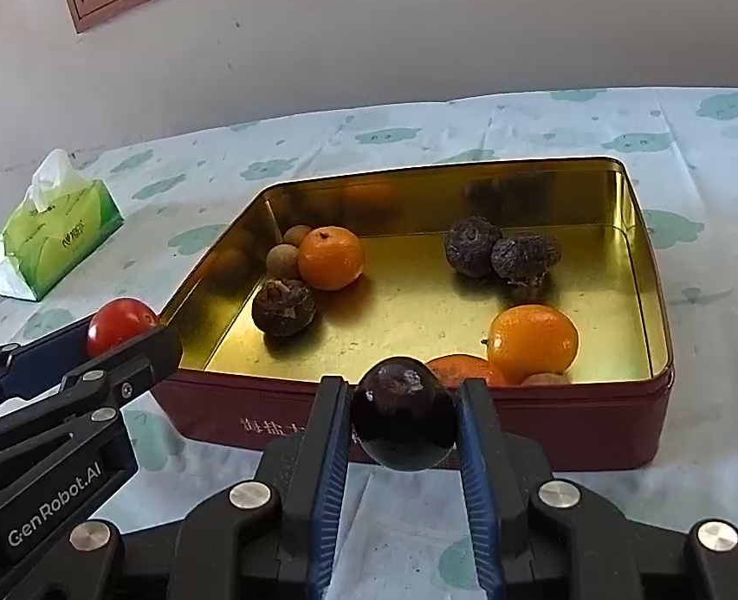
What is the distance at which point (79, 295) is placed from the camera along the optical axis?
424 mm

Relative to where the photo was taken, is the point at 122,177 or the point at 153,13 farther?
the point at 153,13

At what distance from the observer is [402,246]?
0.354m

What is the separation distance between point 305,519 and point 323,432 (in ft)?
0.077

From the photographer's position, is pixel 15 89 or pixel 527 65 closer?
pixel 527 65

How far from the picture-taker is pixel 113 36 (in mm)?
814

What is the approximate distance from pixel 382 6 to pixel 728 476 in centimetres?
67.0

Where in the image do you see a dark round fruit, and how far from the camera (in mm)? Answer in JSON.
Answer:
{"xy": [402, 422], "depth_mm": 114}

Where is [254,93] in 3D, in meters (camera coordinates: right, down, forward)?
(-0.187, -0.326, 0.792)

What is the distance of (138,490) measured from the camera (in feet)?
0.793

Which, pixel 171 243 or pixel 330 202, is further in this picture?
pixel 171 243

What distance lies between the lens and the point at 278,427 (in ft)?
0.744

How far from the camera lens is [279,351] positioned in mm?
302

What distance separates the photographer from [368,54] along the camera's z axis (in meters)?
0.687

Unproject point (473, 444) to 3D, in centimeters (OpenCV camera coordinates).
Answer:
(1.9, 2.7, 9.7)

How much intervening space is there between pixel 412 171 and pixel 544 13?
1.328ft

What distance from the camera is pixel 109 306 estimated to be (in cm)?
19.4

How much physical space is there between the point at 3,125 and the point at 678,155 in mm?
1446
